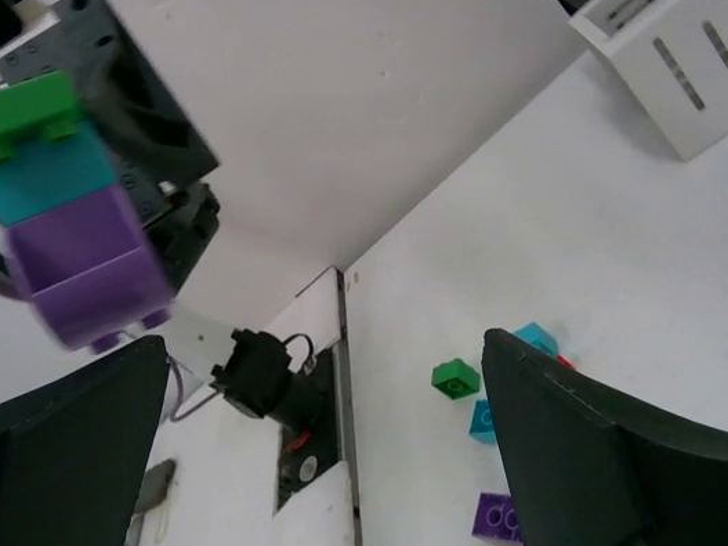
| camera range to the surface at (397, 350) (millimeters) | 641 |
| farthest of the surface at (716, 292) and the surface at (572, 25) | surface at (572, 25) |
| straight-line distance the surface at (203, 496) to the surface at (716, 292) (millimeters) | 710 |
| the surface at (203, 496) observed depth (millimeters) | 798 |
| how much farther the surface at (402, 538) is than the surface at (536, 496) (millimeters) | 360 |
